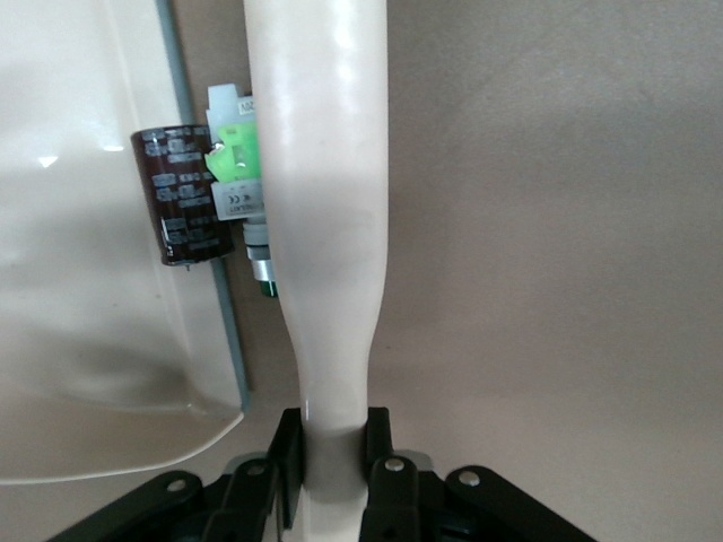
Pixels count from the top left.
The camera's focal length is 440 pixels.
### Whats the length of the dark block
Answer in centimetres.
5.3 cm

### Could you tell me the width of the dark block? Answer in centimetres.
2.5 cm

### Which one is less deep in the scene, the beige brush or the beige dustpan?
the beige brush

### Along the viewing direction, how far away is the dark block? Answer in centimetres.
17.0 cm

